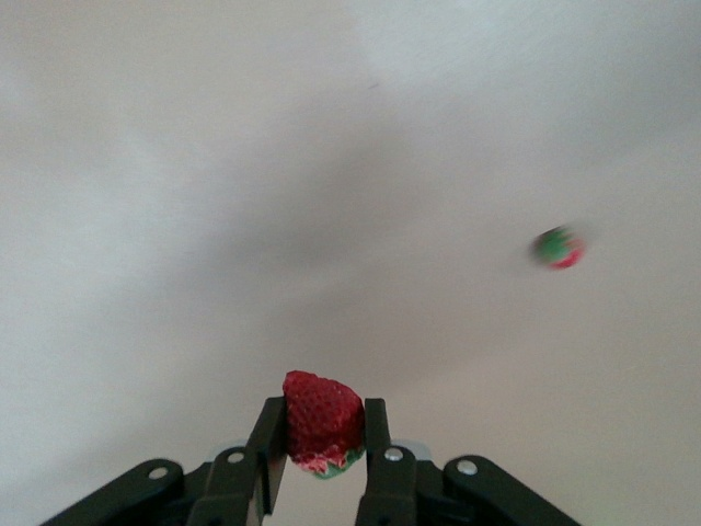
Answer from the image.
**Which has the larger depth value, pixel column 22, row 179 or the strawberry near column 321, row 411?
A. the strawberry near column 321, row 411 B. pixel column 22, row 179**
B

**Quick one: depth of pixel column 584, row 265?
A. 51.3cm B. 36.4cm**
B

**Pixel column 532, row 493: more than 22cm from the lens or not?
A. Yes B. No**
B

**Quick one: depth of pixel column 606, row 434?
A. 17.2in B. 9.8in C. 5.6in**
A

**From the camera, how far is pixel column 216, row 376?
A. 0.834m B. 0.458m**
B

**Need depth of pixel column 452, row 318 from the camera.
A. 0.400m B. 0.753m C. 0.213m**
A

